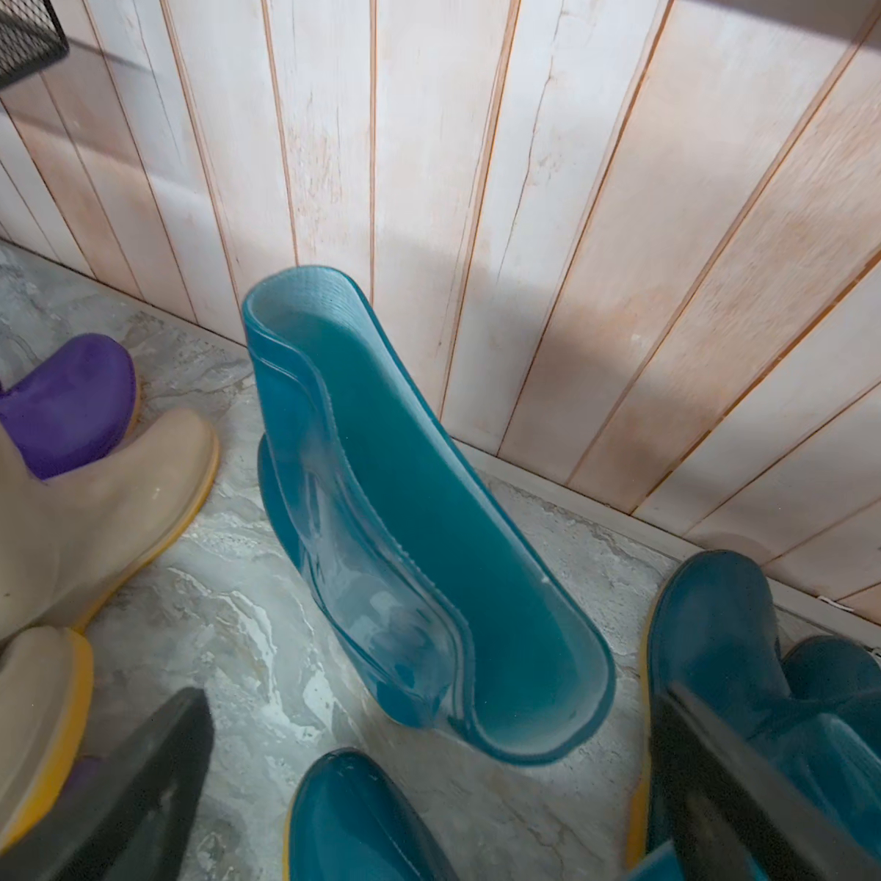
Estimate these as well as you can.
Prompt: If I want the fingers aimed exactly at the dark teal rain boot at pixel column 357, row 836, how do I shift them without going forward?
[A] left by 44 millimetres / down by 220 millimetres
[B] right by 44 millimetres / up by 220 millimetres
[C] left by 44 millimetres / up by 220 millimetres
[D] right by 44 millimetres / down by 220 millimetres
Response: [A] left by 44 millimetres / down by 220 millimetres

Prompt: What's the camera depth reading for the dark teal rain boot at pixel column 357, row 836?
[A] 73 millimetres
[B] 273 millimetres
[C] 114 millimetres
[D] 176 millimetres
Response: [B] 273 millimetres

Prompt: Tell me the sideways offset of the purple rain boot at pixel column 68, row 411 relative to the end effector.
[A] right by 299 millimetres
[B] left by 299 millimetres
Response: [B] left by 299 millimetres

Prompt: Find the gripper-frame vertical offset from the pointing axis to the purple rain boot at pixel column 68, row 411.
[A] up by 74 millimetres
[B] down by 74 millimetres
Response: [B] down by 74 millimetres

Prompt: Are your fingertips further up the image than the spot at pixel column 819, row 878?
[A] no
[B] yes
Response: [B] yes

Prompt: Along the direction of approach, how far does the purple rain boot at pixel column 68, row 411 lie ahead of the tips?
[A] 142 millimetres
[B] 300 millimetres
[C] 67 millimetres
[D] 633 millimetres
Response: [B] 300 millimetres

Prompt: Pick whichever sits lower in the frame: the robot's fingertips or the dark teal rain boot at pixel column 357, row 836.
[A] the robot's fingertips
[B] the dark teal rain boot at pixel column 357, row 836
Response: [B] the dark teal rain boot at pixel column 357, row 836

